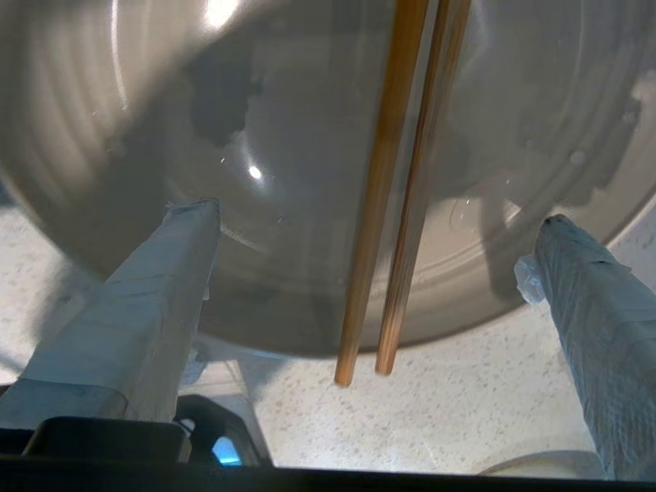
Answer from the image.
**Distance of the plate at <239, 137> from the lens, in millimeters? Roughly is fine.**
160 mm

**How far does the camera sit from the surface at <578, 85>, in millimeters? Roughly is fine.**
150 mm

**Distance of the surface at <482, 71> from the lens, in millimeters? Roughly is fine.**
151 mm

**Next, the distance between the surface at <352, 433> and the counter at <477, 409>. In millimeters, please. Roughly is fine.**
78 mm

